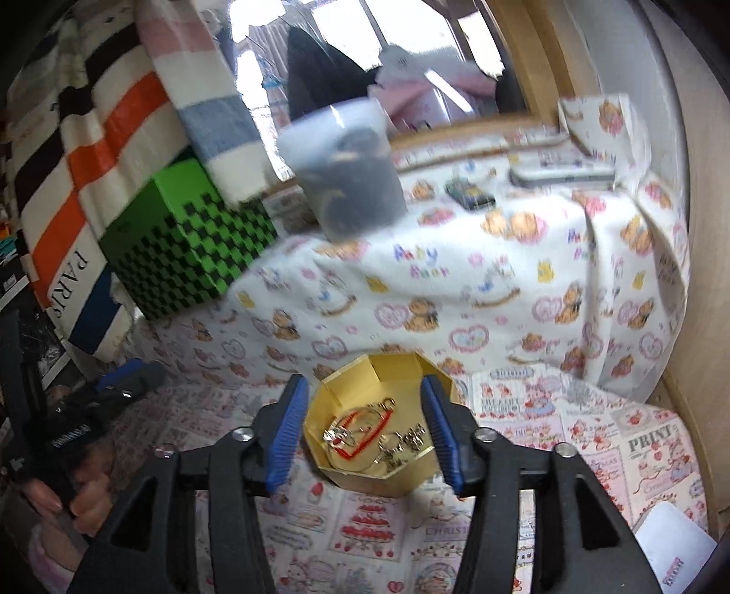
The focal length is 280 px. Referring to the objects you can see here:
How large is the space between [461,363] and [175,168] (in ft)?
1.059

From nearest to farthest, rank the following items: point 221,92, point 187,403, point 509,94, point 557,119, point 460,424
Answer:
point 460,424, point 221,92, point 557,119, point 509,94, point 187,403

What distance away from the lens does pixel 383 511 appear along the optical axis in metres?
0.165

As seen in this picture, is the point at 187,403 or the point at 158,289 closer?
the point at 158,289

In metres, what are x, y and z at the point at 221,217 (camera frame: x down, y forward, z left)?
(-0.090, 0.243, 0.143)

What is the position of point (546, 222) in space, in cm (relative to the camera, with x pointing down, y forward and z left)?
(-5.9, 15.7, -12.5)

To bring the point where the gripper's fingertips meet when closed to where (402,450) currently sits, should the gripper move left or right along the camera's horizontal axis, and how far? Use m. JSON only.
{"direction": "right", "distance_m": 0.029}

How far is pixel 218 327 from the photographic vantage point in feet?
0.972

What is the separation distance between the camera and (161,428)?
31.3 cm

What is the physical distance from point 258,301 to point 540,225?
24.7 cm

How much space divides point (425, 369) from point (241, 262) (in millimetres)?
209

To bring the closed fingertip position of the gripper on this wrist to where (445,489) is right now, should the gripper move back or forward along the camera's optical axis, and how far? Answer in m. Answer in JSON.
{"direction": "forward", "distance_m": 0.032}

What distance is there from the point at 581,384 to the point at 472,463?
210mm

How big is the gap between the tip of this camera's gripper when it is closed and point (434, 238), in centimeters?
11.2

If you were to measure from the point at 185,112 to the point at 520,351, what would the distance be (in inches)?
15.03

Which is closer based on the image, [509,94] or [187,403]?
[509,94]

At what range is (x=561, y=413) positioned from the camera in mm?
178

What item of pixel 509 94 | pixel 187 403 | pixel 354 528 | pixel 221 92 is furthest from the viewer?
pixel 187 403

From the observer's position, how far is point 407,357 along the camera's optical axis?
0.248m

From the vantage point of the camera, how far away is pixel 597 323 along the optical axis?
0.170 metres

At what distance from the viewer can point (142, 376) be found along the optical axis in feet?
0.472

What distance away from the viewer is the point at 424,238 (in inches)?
7.44

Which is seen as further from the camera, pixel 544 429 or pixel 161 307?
pixel 161 307

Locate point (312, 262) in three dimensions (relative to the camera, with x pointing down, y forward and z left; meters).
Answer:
(-0.036, 0.222, 0.042)

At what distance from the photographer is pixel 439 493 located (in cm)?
16.1

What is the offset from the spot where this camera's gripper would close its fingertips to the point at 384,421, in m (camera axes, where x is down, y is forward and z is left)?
(0.057, 0.087, -0.015)

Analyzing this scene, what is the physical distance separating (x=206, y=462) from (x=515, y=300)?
0.700ft
